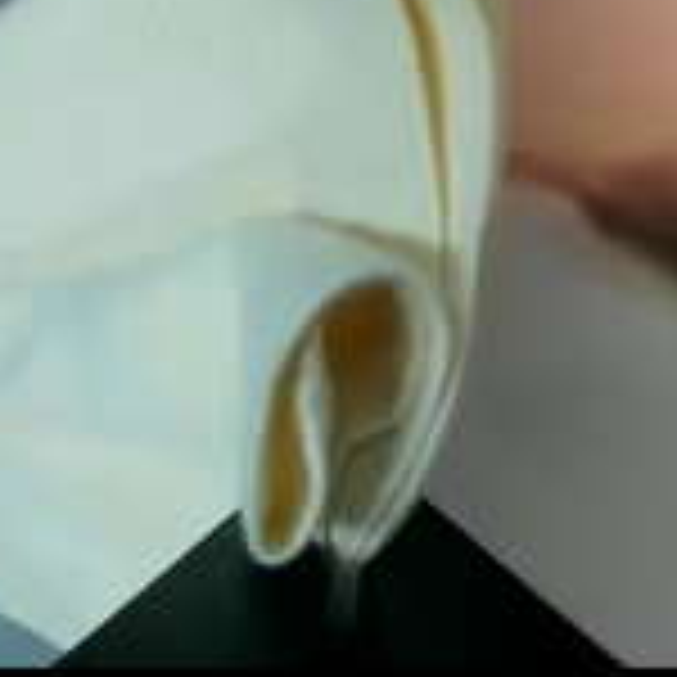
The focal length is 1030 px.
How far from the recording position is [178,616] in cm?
13.0

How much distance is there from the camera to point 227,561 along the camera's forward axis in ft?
0.478

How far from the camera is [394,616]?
0.143 metres

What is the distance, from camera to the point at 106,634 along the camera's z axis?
0.418ft

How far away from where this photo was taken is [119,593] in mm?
315
